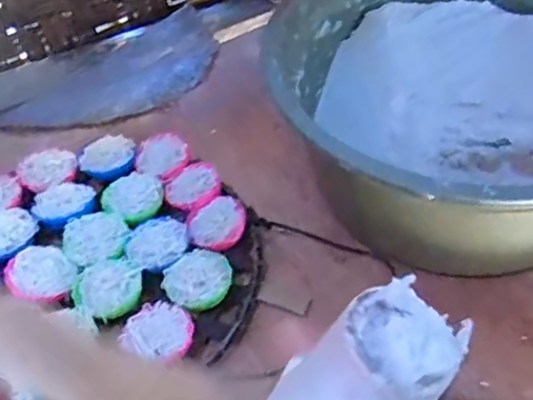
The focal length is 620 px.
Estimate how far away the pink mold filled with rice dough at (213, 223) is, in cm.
63.1
